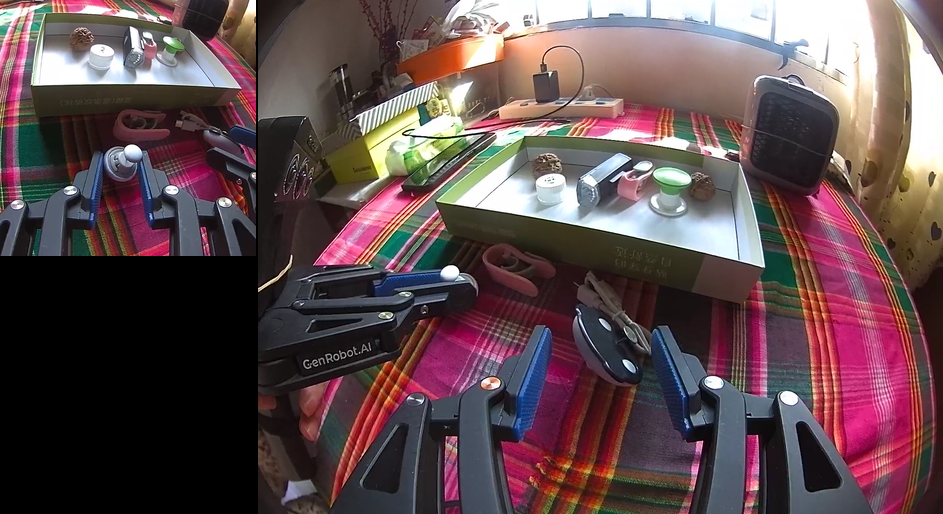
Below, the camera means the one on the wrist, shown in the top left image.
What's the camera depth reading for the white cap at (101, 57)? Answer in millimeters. 182
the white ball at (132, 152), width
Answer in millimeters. 11
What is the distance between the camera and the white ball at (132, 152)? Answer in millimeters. 106
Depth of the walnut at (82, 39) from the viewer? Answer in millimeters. 190
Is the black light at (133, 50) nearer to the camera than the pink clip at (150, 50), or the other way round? black light
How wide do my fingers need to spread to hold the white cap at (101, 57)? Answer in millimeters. 27
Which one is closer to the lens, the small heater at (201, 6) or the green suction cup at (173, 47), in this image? green suction cup
